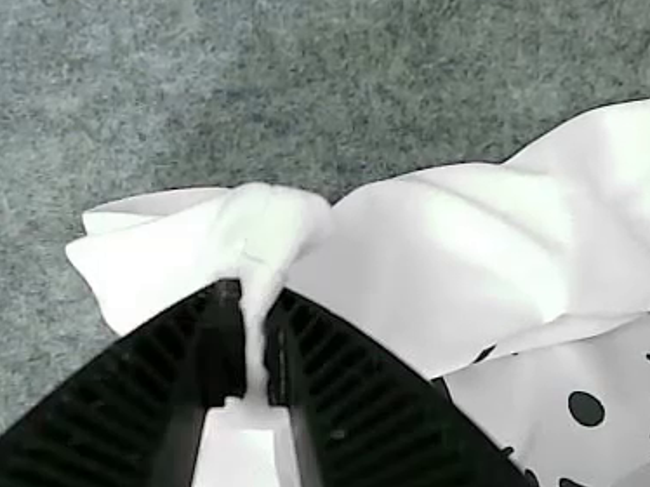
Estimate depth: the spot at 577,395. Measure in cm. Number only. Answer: 19.4
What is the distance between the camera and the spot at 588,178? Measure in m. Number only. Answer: 0.194
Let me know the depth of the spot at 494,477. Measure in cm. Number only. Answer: 9.0
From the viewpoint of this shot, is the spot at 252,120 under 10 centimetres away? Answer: no
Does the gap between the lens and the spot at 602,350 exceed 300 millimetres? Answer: no
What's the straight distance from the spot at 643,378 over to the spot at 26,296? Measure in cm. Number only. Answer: 16.0
